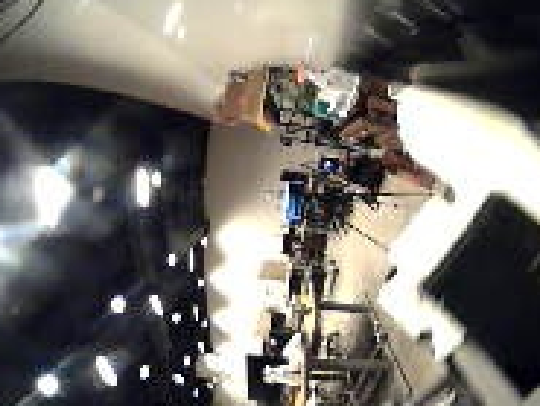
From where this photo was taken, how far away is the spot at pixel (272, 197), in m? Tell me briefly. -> That's 6.15 meters.
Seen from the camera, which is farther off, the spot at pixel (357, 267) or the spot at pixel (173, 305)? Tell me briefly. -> I think the spot at pixel (173, 305).
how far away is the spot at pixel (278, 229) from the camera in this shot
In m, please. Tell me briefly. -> It's 6.08 meters away.
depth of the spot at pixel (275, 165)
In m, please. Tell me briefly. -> Close to 6.09 meters.
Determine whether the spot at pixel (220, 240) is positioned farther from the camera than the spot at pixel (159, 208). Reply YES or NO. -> YES.
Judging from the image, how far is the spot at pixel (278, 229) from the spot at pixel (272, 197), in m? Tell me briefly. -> Roughly 0.89 meters in a straight line.
